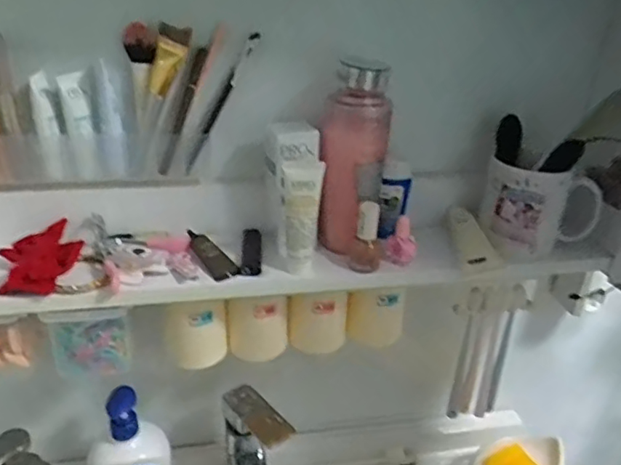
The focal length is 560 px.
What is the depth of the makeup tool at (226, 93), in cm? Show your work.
Opposite edges: (257, 32), (185, 168)
Physical span across the view ≈ 14.7 cm
Span in the image = √((257 − 185)² + (168 − 32)²) = 154 px
Distance = focal length × physical span / span in the image = 560 × 14.7 / 154 = 53.5 cm
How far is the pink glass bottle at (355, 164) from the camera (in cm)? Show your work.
Opposite edges: (364, 58), (347, 264)
Physical span across the view ≈ 19.5 cm
Span in the image = √((364 − 347)² + (264 − 58)²) = 207 px
Distance = focal length × physical span / span in the image = 560 × 19.5 / 207 = 52.8 cm
